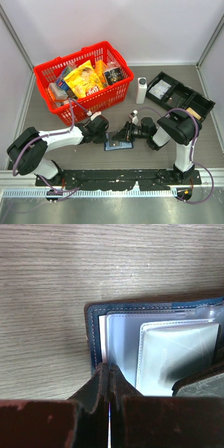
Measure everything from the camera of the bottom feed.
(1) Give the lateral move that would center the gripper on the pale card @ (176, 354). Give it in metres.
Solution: For the pale card @ (176, 354): 0.051 metres to the right.
